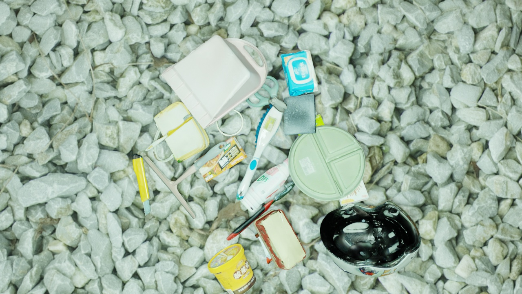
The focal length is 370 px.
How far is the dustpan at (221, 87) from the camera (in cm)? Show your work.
Edge pixels: (182, 102), (257, 48)
Real span ≈ 28.0 cm
Span in pixels = √((257 − 182)² + (102 − 48)²) = 92 px
Depth = focal length × real span / span in pixels = 370 × 28.0 / 92 = 112.6 cm
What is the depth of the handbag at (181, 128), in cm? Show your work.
Edge pixels: (167, 106), (196, 154)
Real span ≈ 17.1 cm
Span in pixels = √((196 − 167)² + (154 − 106)²) = 56 px
Depth = focal length × real span / span in pixels = 370 × 17.1 / 56 = 113.0 cm
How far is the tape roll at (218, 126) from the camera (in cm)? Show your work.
Edge pixels: (219, 132), (242, 115)
Real span ≈ 8.9 cm
Span in pixels = √((242 − 219)² + (132 − 115)²) = 29 px
Depth = focal length × real span / span in pixels = 370 × 8.9 / 29 = 113.6 cm
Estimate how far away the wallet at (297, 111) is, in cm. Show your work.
Edge pixels: (299, 95), (299, 134)
Real span ≈ 11.8 cm
Span in pixels = 134 − 95 = 39 px
Depth = focal length × real span / span in pixels = 370 × 11.8 / 39 = 111.9 cm
